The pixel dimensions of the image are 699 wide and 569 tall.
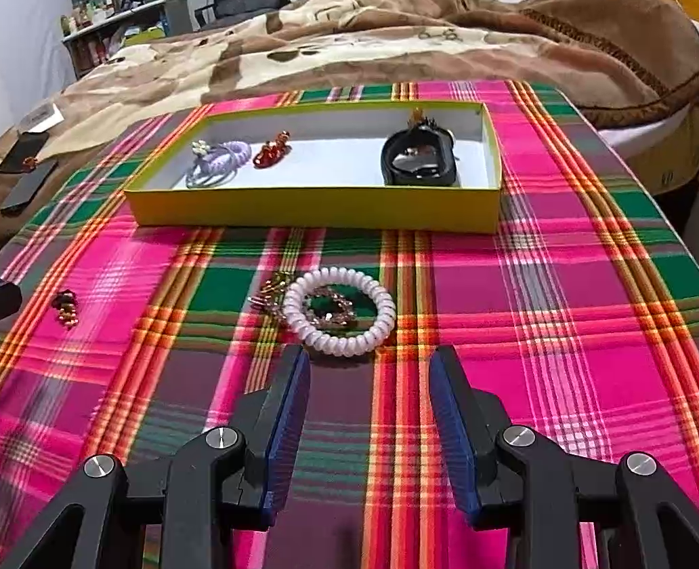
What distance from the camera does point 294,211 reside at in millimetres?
269

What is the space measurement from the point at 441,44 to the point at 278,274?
2.716ft

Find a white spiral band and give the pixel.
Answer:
(339, 312)

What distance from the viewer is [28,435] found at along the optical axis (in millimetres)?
175

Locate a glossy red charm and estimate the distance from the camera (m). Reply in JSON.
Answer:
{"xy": [271, 151], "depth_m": 0.352}

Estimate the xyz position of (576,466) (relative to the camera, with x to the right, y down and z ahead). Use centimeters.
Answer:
(4.6, 3.9, 7.2)

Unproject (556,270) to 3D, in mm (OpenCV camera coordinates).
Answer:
(120, -6, 221)

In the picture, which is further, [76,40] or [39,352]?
[76,40]

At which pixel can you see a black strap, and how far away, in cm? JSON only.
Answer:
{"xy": [420, 160], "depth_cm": 30.7}

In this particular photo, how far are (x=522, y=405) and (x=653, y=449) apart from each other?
67mm

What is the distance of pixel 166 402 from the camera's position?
0.623ft

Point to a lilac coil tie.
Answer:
(217, 160)

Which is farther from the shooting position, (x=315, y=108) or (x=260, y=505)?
(x=315, y=108)

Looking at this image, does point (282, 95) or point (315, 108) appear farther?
point (282, 95)

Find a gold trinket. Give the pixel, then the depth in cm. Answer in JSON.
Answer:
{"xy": [271, 287], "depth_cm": 24.0}

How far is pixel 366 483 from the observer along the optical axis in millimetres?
153

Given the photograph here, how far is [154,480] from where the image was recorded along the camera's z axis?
0.071 m

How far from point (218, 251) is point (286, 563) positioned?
20.1 cm

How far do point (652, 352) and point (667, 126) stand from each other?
656mm

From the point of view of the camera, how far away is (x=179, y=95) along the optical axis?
2.470 feet

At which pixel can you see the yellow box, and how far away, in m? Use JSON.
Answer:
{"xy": [315, 208], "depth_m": 0.263}

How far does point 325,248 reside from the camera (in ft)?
0.856

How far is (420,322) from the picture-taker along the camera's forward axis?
8.24 inches
